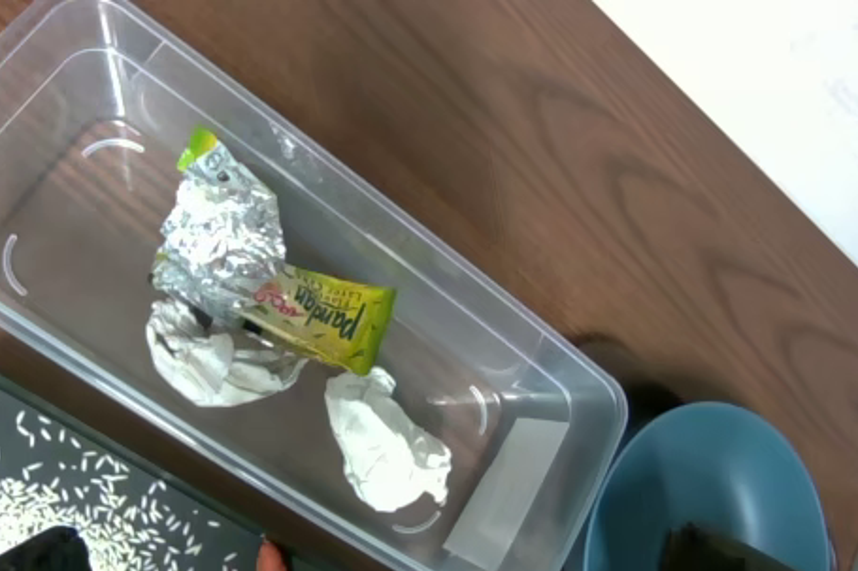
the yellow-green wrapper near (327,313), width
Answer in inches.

2.7 in or so.

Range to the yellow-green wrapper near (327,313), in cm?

I'd estimate 32.2 cm.

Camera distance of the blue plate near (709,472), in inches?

Looks like 17.1 in.

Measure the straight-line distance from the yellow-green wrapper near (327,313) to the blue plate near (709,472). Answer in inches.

They're about 12.1 in apart.

